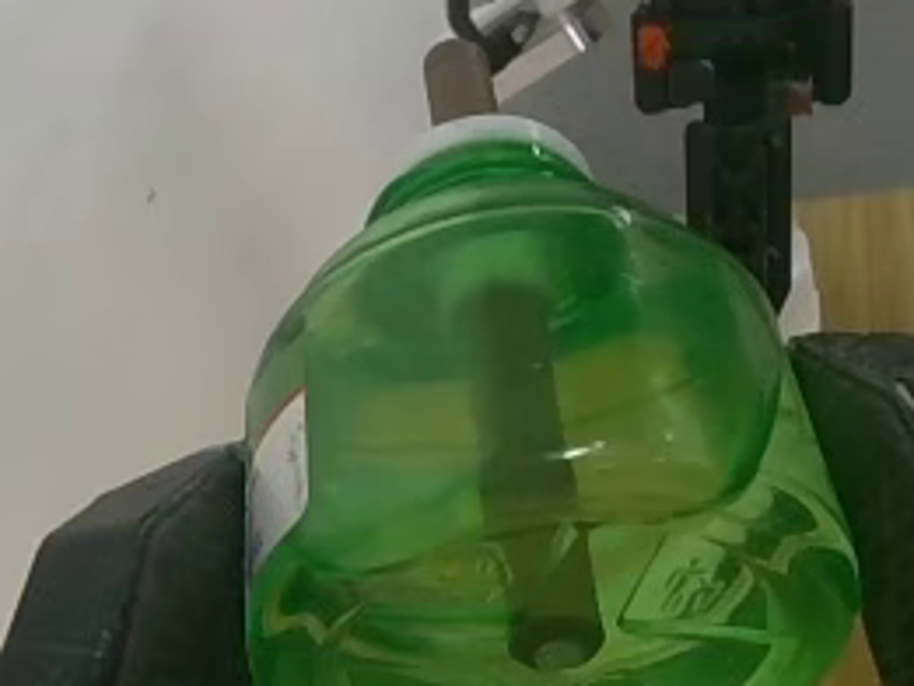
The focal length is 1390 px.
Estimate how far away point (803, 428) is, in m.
0.099
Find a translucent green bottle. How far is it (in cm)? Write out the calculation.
Location: (555, 568)
Endpoints: (254, 459), (818, 450)
Size in the image = sqrt((818 - 254)**2 + (459 - 450)**2) = 564 px
Real size ~ 4.0 cm
Depth = focal length * real size / size in the image = 1390 * 4.0 / 564 = 9.9 cm
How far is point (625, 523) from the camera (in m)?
0.092
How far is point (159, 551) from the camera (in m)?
0.084
